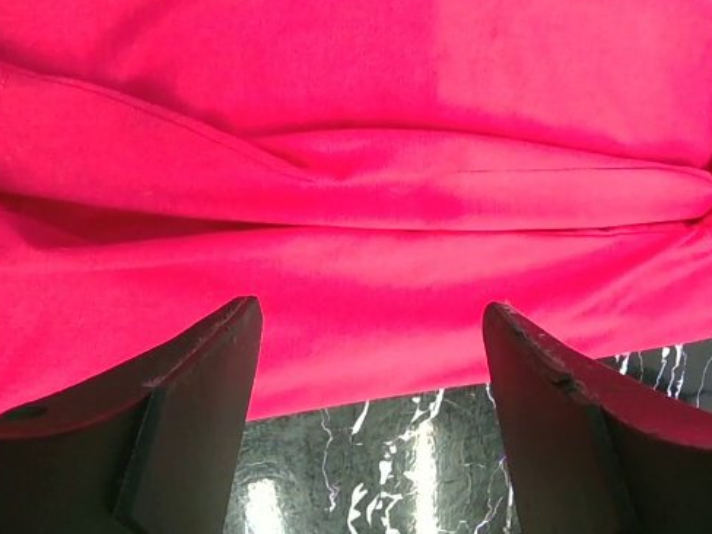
Looking at this photo, what's the depth of the cloth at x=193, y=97 (cm)? No need to be exact. Spell it out. Answer: Twenty centimetres.
You're trying to reach the cloth. Move left or right? Answer: Left.
